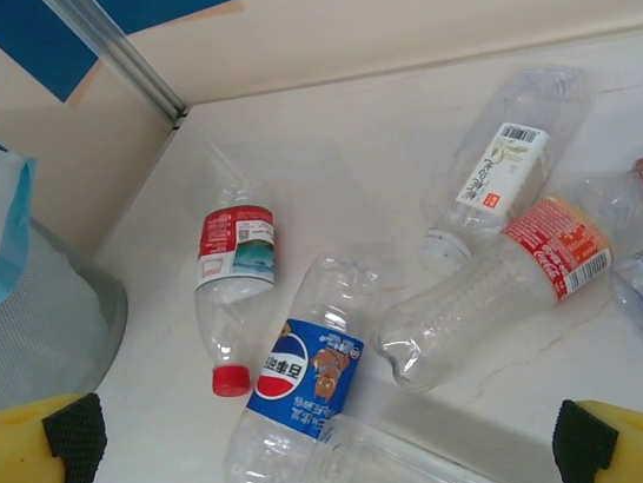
**Question:** How far back is point <108, 75> relative to point <469, 64>, as seen by the camera (mm)? No need to be exact. Write numbers in words.
**Answer:** two hundred forty millimetres

**Question:** Is it the case that the white label at <502, 166> is closer to the camera than point <151, 383>? Yes or no?
**Answer:** yes

**Question:** Let me know the depth of point <637, 224>. (in mm) No need to be exact. Write numbers in words.
**Answer:** three hundred twenty-eight millimetres

